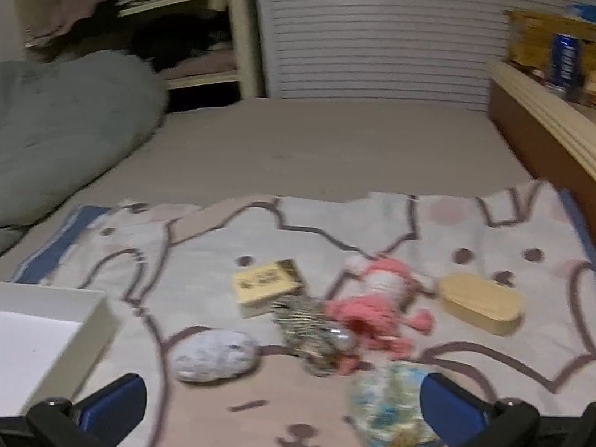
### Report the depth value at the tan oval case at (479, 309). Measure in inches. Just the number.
14.9

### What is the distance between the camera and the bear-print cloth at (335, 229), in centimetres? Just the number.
55.5

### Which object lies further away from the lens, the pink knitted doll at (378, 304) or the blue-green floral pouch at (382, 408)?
pink knitted doll

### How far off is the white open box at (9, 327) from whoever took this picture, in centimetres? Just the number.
46.7

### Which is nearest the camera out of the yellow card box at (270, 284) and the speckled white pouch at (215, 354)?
speckled white pouch

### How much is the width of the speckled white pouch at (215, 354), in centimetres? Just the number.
4.8

